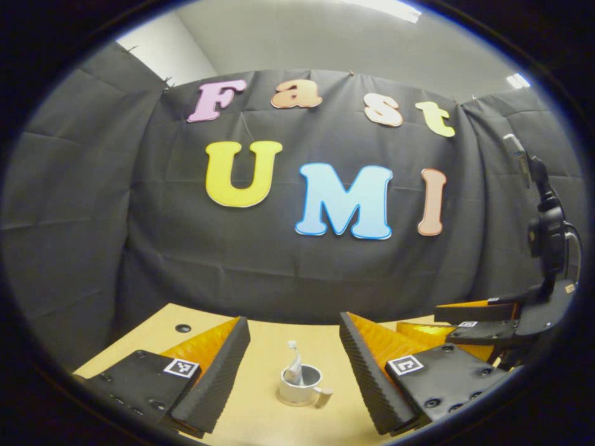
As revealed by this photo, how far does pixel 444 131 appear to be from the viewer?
822 mm

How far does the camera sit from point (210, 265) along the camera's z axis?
83.1 centimetres

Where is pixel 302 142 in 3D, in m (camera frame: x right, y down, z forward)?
(0.027, -0.441, 0.876)

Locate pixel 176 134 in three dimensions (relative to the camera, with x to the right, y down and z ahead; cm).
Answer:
(-66.2, -56.2, 82.7)

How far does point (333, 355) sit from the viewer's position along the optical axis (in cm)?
51.0

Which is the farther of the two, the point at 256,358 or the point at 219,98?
the point at 219,98

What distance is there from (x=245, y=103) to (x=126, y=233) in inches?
40.95

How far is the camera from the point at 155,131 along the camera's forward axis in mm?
805

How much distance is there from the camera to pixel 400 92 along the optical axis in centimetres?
87.5

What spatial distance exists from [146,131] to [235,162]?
69.0cm

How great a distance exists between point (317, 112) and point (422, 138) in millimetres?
602

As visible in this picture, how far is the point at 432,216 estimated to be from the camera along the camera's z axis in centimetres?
79.0

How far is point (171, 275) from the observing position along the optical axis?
0.81m

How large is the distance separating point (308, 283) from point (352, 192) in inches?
19.16

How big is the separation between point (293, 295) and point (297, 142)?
2.648 ft

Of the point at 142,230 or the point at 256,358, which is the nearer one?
the point at 256,358

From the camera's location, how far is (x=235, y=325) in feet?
0.41

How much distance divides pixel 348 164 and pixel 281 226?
443 millimetres

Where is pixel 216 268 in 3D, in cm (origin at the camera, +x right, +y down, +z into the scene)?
(-37.5, 24.0, 83.2)

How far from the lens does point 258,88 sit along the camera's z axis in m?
0.89

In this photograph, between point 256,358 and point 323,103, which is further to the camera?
point 323,103
